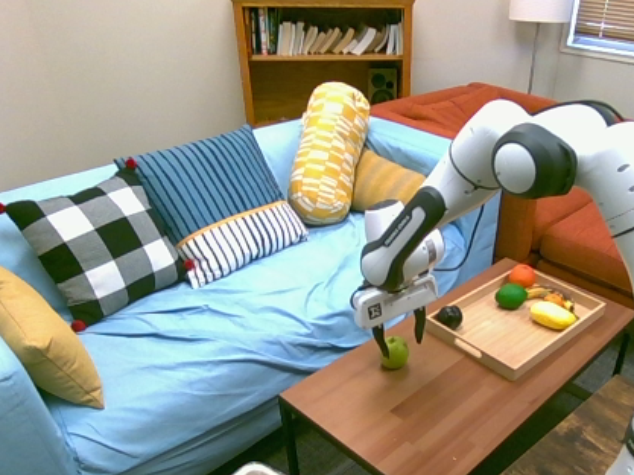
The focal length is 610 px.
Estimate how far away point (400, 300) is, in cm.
132.2
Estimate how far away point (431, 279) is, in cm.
133.4
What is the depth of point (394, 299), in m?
1.315
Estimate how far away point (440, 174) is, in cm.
100.0
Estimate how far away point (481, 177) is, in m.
0.960
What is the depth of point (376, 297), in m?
1.285
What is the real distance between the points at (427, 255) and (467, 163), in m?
0.248
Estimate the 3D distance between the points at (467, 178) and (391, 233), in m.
0.177
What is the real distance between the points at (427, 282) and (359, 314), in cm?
17.4
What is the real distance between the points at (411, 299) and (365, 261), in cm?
22.7
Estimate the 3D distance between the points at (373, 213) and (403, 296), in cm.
20.7
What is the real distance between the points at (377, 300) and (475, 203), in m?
0.363
